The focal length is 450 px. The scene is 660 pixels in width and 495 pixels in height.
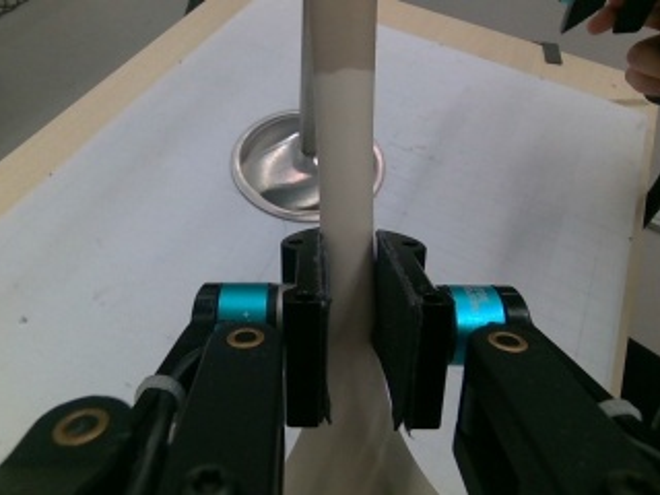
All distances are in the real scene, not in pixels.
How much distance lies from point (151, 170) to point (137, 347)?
0.582 feet

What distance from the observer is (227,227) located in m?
0.390

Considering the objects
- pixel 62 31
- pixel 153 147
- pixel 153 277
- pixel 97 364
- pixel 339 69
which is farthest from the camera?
pixel 62 31

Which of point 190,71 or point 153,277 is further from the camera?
point 190,71

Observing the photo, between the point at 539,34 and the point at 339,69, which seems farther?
the point at 539,34

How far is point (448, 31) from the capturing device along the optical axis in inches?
23.98

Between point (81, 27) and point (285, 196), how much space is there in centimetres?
162.6

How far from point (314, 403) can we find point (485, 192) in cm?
39.6

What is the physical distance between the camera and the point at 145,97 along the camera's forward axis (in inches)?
18.57

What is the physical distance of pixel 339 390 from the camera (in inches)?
4.12

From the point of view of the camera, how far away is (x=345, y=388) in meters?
0.105

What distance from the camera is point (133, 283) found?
1.158 ft

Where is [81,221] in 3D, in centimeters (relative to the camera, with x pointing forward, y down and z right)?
(38.0, -2.3, -21.8)

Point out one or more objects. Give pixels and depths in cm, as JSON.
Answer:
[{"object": "handle", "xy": [345, 194], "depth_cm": 10.0}]

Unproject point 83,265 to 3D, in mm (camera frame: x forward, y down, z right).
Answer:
(357, 15, -204)

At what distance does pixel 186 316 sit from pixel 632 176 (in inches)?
17.75

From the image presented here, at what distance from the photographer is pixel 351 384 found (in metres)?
0.106

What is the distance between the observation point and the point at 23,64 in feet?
4.710
